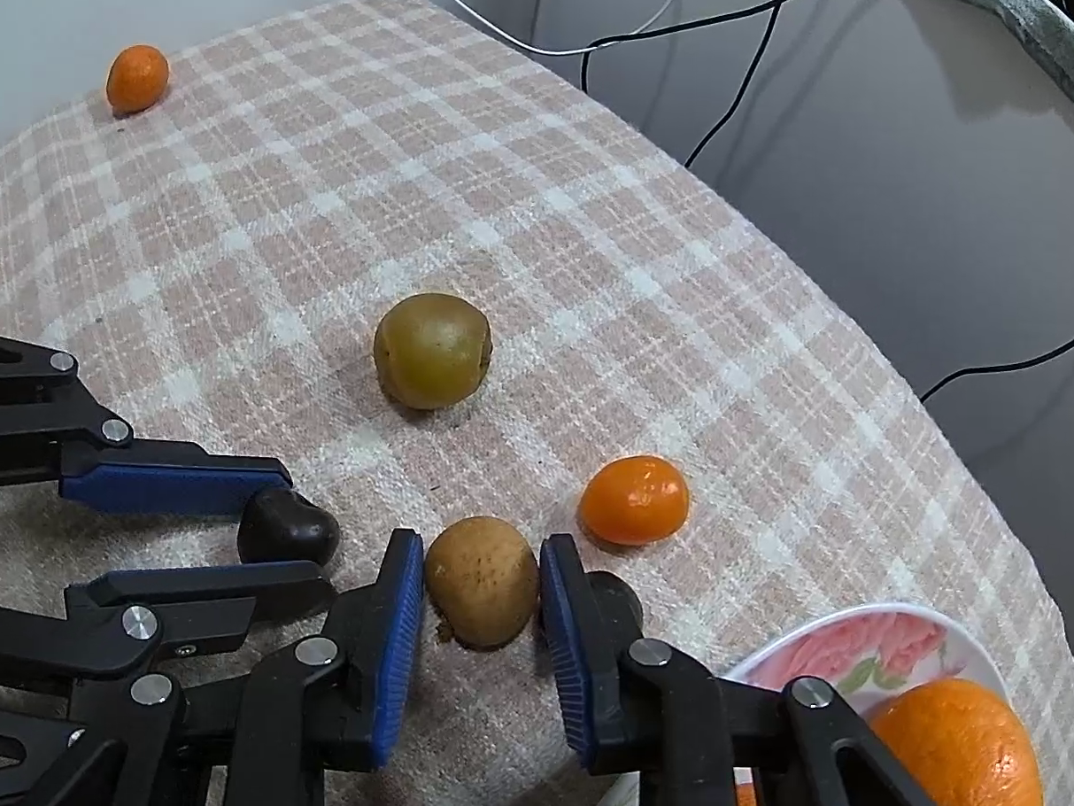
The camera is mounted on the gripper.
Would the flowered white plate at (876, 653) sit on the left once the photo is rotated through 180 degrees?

Yes

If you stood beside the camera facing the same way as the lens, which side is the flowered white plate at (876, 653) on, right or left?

Right

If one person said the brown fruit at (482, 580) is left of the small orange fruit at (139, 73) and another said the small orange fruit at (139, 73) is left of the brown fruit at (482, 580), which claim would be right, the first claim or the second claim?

The second claim

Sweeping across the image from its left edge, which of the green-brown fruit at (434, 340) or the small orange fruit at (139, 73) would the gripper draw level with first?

The small orange fruit

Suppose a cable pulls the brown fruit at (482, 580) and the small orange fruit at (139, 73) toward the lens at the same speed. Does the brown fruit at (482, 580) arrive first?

Yes

